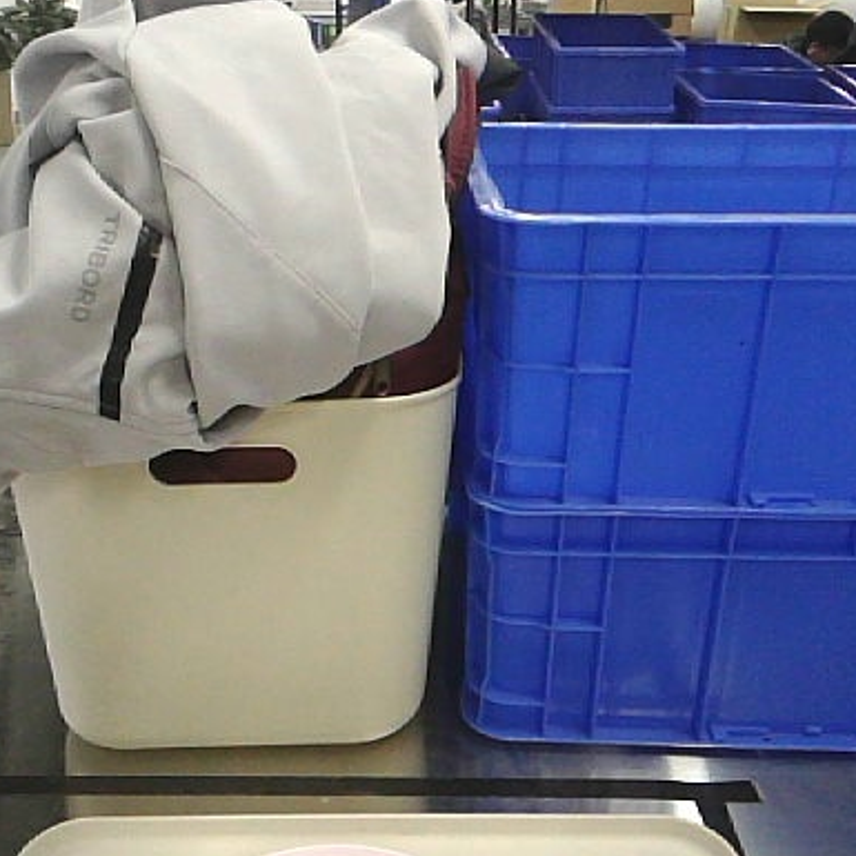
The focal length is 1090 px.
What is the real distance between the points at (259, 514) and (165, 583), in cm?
6.8
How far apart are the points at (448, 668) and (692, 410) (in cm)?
25.8
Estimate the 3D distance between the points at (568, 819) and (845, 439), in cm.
25.5
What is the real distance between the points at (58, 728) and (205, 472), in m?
0.216
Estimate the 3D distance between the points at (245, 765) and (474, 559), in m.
0.188
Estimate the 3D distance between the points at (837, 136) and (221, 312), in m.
0.573
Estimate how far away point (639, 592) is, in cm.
62.7
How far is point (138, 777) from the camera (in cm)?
66.4
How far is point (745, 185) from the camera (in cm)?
82.2
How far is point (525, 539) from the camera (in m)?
0.615
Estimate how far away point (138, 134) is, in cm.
45.3
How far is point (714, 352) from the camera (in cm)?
56.7
